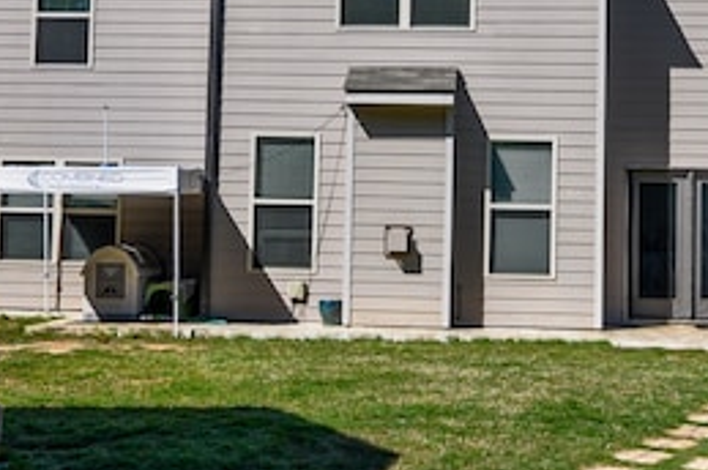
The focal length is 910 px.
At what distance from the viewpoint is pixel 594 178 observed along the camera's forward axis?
10.5 m

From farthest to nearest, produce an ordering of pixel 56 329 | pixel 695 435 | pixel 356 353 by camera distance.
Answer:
pixel 56 329, pixel 356 353, pixel 695 435

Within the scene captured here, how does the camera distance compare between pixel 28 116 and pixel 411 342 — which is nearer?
pixel 411 342

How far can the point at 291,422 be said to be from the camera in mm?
5750

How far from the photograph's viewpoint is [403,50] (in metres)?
10.9

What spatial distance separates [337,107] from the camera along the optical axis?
1097 cm

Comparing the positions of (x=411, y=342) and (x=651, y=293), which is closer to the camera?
(x=411, y=342)

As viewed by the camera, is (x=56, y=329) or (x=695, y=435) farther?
(x=56, y=329)

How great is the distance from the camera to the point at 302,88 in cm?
1106

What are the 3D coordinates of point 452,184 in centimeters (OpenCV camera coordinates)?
(117, -61, 1061)

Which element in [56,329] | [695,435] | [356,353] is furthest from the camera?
[56,329]

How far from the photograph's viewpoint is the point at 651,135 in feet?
36.9

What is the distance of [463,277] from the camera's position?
10.8 meters

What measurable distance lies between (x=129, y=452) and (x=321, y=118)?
661 cm

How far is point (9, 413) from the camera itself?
19.4 ft

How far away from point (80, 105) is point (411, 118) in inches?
173

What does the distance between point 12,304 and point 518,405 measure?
7870mm

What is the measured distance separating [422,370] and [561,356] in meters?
1.63

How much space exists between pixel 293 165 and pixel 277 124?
0.54 m

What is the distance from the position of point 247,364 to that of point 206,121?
447cm

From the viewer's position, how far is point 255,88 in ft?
36.6

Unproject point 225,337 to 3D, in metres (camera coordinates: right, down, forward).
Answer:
(-1.33, 1.05, 9.71)

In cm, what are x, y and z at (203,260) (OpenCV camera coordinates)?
(-181, 29, 1118)
